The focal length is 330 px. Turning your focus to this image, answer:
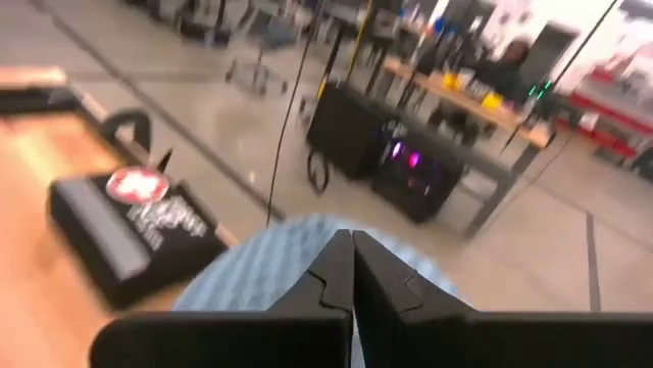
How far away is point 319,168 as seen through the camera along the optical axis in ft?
8.478

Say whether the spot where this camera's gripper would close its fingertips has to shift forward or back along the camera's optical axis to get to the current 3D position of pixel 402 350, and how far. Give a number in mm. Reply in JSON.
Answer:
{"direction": "back", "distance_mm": 46}

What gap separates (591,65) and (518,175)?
2.672 m

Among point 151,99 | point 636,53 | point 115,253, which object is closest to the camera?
point 115,253

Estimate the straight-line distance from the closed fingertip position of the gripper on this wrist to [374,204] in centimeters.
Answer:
231.4

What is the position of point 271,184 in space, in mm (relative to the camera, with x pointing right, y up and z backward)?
(-347, 10, -2196)

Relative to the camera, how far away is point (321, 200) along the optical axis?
219.8 cm

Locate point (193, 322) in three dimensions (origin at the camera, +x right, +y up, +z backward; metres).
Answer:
(-0.014, -0.014, -0.034)

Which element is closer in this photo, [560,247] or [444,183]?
[444,183]

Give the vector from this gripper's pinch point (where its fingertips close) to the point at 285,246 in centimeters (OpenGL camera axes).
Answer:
(-4.2, -3.0, -15.7)

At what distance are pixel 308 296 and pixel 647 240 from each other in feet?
15.052

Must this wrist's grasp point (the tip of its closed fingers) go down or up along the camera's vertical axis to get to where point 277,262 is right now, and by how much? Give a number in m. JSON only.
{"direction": "down", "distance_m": 0.041}

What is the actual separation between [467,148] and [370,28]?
1294mm

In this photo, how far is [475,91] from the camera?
2.426 m

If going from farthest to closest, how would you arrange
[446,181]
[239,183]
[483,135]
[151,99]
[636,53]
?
[636,53] > [483,135] > [151,99] > [446,181] > [239,183]

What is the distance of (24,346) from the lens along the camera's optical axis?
298 millimetres

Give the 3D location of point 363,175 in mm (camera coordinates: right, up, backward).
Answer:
(306, 84, -2578)

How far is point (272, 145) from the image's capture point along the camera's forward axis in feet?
8.574

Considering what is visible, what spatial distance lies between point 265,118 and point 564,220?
10.059 feet

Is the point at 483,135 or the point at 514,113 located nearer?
the point at 514,113

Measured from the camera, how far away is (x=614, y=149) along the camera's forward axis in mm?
4188

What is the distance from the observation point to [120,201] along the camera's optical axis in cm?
38.2

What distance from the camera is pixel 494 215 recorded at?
2841 millimetres

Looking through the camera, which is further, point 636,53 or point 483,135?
point 636,53

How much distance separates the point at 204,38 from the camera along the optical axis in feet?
12.459

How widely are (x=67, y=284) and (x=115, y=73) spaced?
2.883m

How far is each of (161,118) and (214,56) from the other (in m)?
1.745
